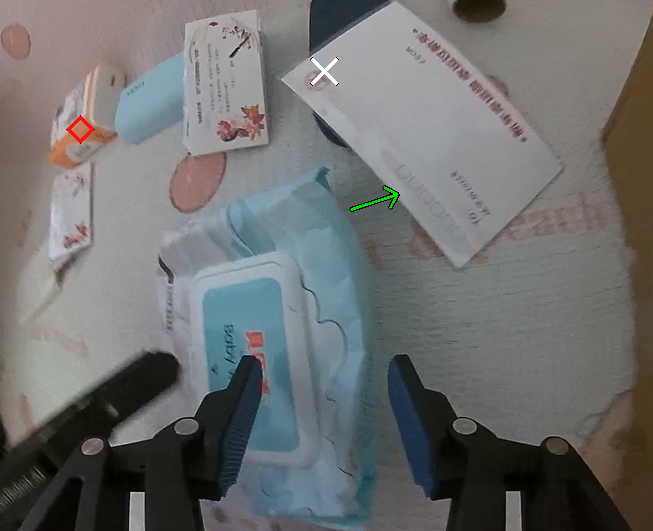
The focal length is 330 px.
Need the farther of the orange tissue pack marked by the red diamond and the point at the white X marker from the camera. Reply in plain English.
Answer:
The orange tissue pack marked by the red diamond is further away.
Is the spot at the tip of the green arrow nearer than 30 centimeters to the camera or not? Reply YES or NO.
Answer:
YES.
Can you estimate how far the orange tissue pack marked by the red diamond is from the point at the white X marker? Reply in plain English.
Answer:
Roughly 27.7 centimeters in a straight line.
